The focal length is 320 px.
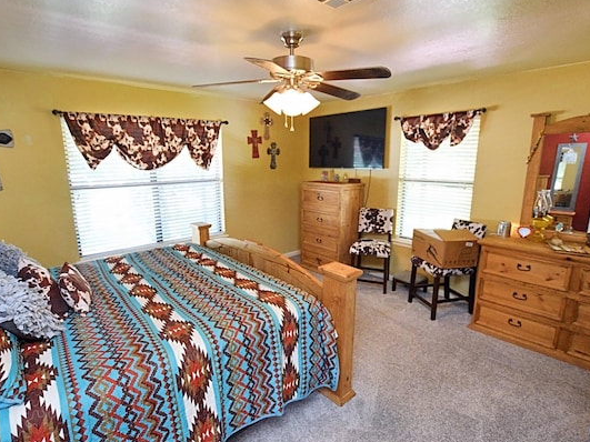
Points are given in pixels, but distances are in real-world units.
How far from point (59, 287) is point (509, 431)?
257 centimetres

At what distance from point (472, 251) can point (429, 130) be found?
1311mm

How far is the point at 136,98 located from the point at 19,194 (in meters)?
1.36

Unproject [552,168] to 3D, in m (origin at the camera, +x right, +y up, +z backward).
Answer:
(2.15, 0.44, -2.74)

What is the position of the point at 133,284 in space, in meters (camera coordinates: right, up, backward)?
(-1.04, -0.41, -2.07)

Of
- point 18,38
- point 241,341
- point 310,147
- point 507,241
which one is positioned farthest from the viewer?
point 310,147

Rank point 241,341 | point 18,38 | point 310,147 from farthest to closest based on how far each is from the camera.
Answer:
1. point 310,147
2. point 18,38
3. point 241,341

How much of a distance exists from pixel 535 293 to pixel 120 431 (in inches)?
113

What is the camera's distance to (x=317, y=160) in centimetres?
454

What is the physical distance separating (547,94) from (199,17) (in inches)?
110

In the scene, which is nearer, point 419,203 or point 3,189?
point 3,189

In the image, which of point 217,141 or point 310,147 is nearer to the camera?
point 217,141

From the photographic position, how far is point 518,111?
289 cm

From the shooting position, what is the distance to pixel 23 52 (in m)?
2.23

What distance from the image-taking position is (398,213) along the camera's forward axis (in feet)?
12.9

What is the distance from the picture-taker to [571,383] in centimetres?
219

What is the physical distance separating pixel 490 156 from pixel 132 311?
3245 mm

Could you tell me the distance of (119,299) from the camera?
1861mm

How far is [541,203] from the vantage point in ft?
9.12

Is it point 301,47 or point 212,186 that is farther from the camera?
point 212,186

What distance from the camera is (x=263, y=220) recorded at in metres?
4.51

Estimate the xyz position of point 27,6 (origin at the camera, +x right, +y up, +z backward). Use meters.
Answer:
(-1.30, 1.04, -1.57)

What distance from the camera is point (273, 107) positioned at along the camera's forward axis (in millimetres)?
2159
